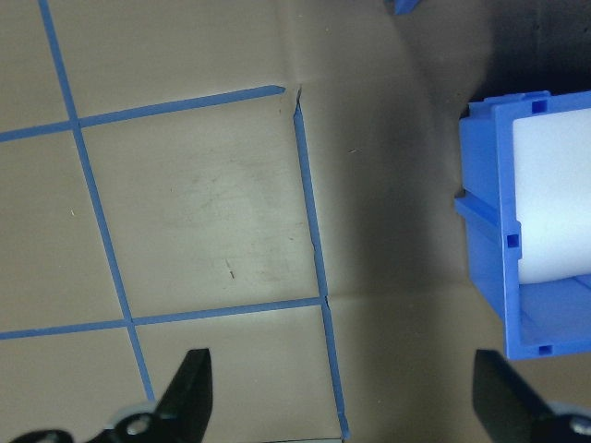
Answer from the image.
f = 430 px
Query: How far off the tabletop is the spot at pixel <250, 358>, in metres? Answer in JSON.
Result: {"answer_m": 0.00}
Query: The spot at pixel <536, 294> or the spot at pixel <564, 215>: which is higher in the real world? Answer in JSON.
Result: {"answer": "spot at pixel <536, 294>"}
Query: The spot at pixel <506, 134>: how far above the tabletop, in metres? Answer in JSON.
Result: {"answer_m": 0.13}
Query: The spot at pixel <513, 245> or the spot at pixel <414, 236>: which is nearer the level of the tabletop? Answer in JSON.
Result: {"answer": "spot at pixel <414, 236>"}
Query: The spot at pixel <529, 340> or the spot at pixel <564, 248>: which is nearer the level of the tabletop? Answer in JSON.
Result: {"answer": "spot at pixel <564, 248>"}
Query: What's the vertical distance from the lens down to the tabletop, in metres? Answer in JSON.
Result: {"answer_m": 0.45}
